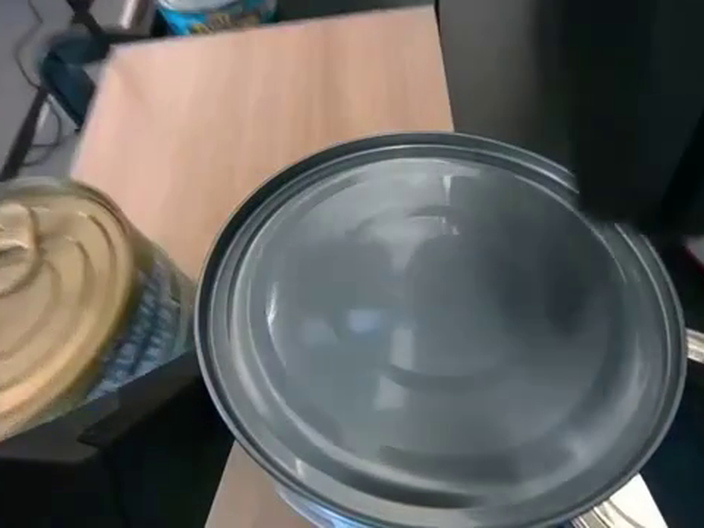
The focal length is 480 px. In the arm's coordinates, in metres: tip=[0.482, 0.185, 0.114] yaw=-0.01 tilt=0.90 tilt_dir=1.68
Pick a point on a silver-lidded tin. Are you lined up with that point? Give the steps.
Silver-lidded tin: pixel (442, 323)
Going straight down, the gripper lands at: (427, 351)
Error right in the image ≈ 0.004 m
Error up in the image ≈ -0.005 m, ignoring height (the point only appears above the landing spot because of the viewpoint)
Image right, in the arm's axes = (cos(yaw), sin(yaw)) = (cos(-0.01), sin(-0.01)) = (1.000, -0.010)
Image up, in the arm's axes = (-sin(yaw), cos(yaw)) = (0.010, 1.000)
Move = error right × image right + error up × image up = 0.004 × (1.000, -0.010) + (-0.005) × (0.010, 1.000) = (0.004, -0.005) m
Goal = tip + move = (0.482, 0.185) + (0.004, -0.005) = (0.486, 0.180) m
Length of the move = √(0.004² + (-0.005)²) = 0.006 m
Lined up (within 0.02 m)? 0.006 < 0.02, so yes
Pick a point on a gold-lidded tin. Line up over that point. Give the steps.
Gold-lidded tin: pixel (12, 317)
Going straight down, the gripper lands at: (427, 351)
Error right in the image ≈ -0.108 m
Error up in the image ≈ 0.012 m
Image right, in the arm's axes = (cos(yaw), sin(yaw)) = (cos(-0.01), sin(-0.01)) = (1.000, -0.010)
Image up, in the arm's axes = (-sin(yaw), cos(yaw)) = (0.010, 1.000)
Move = error right × image right + error up × image up = -0.108 × (1.000, -0.010) + 0.012 × (0.010, 1.000) = (-0.108, 0.013) m
Goal = tip + move = (0.482, 0.185) + (-0.108, 0.013) = (0.374, 0.198) m
Length of the move = √((-0.108)² + 0.013²) = 0.109 m
Lined up to begin with (within 0.02 m)? 0.109 ≥ 0.02, so no
